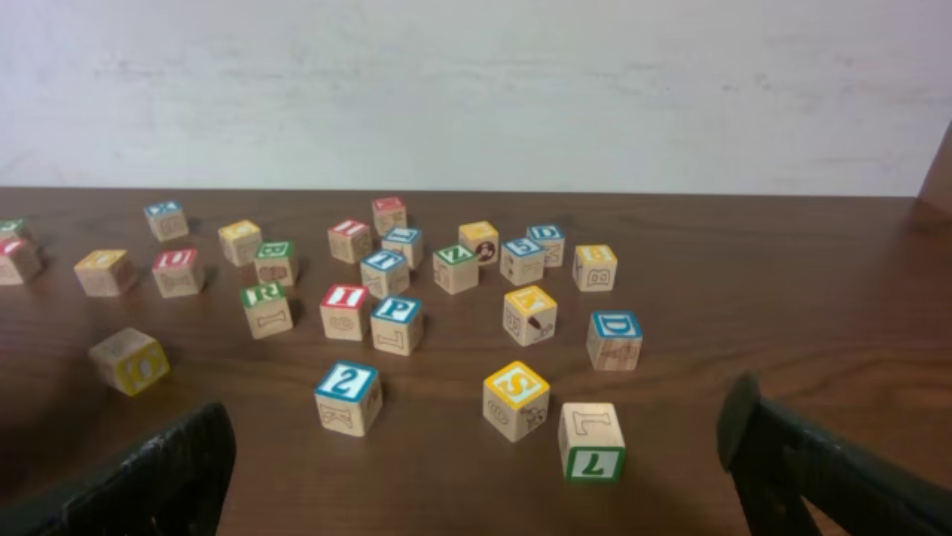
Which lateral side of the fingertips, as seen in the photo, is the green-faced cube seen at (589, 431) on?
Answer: Right
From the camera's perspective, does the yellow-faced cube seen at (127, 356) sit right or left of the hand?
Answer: Left
